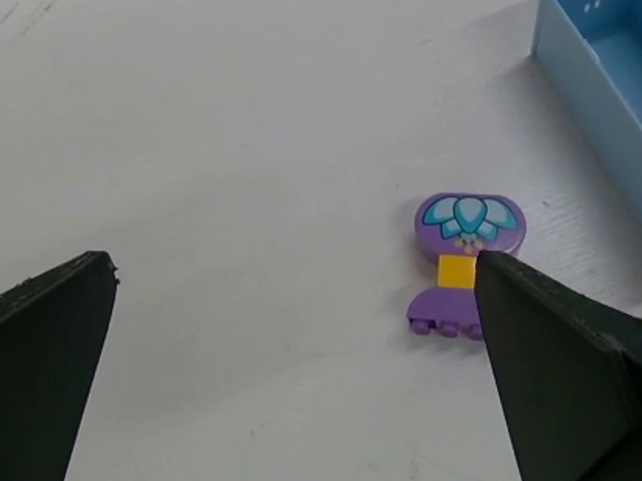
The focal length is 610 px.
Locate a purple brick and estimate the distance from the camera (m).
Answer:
(440, 312), 0.341 m

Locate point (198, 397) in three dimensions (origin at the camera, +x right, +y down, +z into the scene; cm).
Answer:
(-7.6, 9.7, 38.4)

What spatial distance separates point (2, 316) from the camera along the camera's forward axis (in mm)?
101

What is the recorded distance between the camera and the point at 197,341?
1.299ft

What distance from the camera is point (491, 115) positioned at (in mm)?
404

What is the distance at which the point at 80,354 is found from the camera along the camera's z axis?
0.435ft

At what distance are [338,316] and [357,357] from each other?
0.027 m

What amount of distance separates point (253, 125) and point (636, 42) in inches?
10.52

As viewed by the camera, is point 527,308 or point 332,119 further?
point 332,119

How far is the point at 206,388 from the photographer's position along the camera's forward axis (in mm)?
385

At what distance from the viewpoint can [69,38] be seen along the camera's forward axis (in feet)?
1.651

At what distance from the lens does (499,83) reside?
41.1cm

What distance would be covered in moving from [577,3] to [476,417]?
0.257 m

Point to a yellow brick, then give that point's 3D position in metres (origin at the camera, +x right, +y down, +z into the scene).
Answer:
(458, 271), at (0.077, 0.017, 0.346)

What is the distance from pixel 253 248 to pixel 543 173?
193 mm

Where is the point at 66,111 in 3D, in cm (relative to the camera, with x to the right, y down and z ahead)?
(-20.4, -10.4, 47.8)

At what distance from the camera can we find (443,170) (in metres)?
0.399

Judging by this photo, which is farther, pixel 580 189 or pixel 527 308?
pixel 580 189

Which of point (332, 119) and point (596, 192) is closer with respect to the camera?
point (596, 192)
